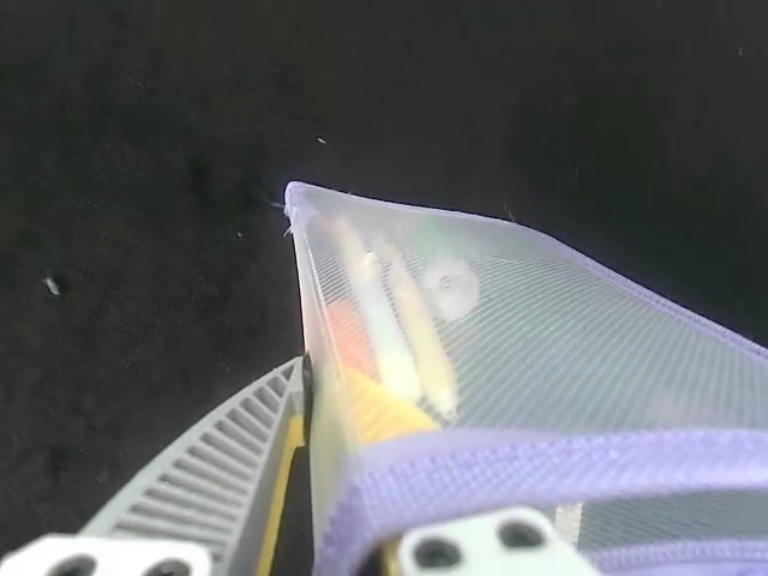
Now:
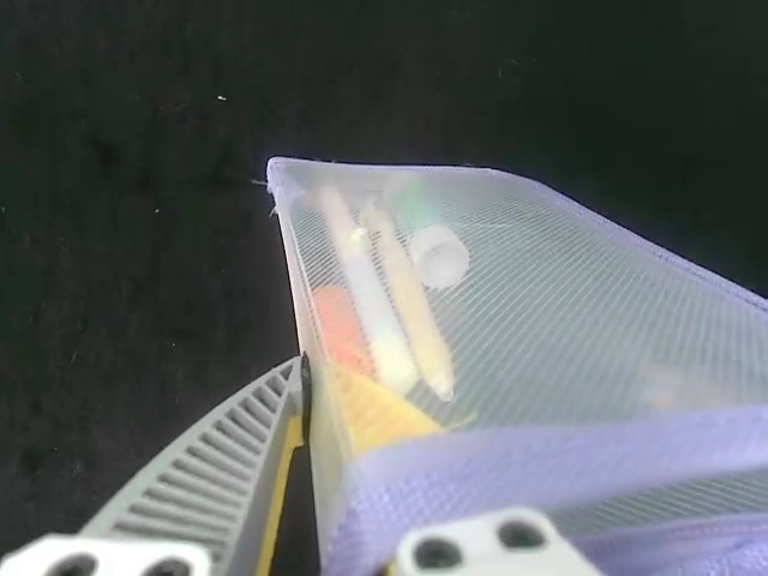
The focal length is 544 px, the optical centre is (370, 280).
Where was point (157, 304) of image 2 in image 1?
[220, 326]
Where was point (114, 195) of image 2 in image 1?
[203, 213]
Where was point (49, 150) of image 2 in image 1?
[151, 159]
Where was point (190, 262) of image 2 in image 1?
[260, 291]
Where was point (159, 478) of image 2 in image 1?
on the gripper
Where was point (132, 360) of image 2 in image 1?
[182, 376]
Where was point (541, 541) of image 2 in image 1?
on the gripper
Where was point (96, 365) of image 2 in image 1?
[146, 375]
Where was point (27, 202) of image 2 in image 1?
[116, 204]
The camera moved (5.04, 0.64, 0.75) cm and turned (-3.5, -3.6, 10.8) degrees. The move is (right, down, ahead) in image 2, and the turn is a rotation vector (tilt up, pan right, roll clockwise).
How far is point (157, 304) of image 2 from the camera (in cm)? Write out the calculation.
Same point in image 1: (220, 326)
Lens distortion: small
With the camera's turn undone = (220, 326) rotated by (3.5, 3.6, -10.8) degrees = (265, 316)
Parallax in x = 265 - 157 = 108 px
Pixels from centre = 265 - 370 = -105 px
Depth = (focal length * move right - pixels from centre * move ahead) / parallax = (544 * 5.04 - (-105) * 0.75) / 108 = (2741.76 - (-78.75)) / 108 = 2820.51 / 108 = 26.1 cm
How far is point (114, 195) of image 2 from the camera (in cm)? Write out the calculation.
Same point in image 1: (203, 213)
Lens distortion: small
With the camera's turn undone = (203, 213) rotated by (3.5, 3.6, -10.8) degrees = (226, 210)
Parallax in x = 226 - 114 = 112 px
Pixels from centre = 226 - 370 = -144 px
Depth = (focal length * move right - pixels from centre * move ahead) / parallax = (544 * 5.04 - (-144) * 0.75) / 112 = (2741.76 - (-108)) / 112 = 2849.76 / 112 = 25.4 cm
